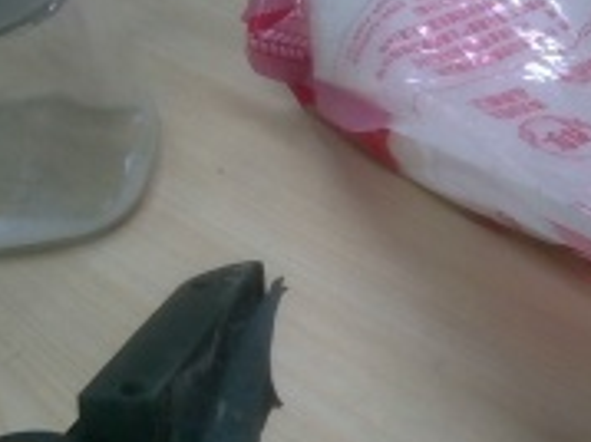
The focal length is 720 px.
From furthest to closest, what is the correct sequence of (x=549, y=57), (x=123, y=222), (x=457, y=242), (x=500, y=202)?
1. (x=123, y=222)
2. (x=457, y=242)
3. (x=549, y=57)
4. (x=500, y=202)

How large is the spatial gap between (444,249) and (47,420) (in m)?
0.109

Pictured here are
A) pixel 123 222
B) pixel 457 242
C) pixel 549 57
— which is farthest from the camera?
pixel 123 222

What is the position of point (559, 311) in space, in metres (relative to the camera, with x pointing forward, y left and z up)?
(0.177, -0.068, -0.023)

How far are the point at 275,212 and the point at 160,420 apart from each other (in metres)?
0.152

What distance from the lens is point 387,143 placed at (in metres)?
0.190

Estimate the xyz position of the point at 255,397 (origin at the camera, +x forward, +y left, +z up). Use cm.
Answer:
(8.9, 0.5, -2.2)

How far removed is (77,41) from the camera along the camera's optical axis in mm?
254

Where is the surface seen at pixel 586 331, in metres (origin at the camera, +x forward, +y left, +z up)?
(0.172, -0.074, -0.028)

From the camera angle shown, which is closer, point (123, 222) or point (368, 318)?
point (368, 318)

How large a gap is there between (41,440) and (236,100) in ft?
0.650

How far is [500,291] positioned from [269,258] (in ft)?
0.214

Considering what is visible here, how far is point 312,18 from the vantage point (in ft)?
0.720

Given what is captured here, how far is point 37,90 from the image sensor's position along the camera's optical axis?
27.5 cm

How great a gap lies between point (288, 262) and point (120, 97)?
0.322 ft

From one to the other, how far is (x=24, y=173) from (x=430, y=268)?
0.447 ft

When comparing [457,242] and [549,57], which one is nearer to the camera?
[549,57]

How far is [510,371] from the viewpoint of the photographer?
0.168 metres

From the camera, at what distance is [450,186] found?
17.0cm

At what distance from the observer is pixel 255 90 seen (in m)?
0.261

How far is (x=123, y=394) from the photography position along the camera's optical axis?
0.070 m

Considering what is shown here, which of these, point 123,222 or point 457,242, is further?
point 123,222

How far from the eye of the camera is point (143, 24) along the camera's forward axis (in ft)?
0.994
